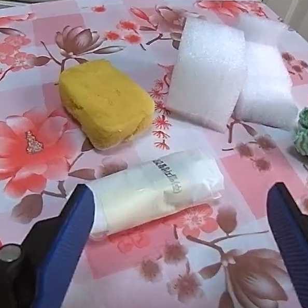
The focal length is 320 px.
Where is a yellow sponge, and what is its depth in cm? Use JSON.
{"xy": [104, 108], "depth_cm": 21.1}
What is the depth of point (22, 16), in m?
0.319
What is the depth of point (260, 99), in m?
0.262
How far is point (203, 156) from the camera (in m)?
0.200
